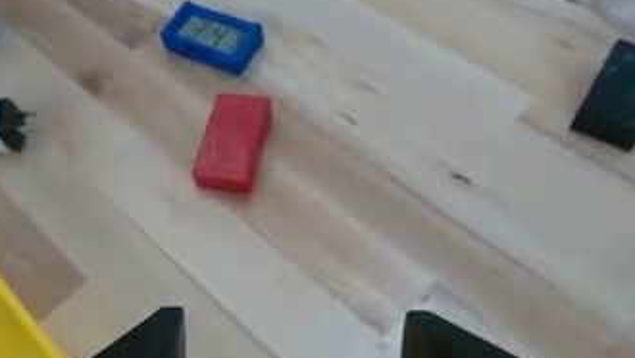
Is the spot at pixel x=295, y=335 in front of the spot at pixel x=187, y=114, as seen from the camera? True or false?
True
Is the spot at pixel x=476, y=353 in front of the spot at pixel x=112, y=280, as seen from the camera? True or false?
True
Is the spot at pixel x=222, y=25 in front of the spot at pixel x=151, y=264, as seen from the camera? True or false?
False
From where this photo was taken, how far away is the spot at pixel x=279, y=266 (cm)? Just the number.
35.0
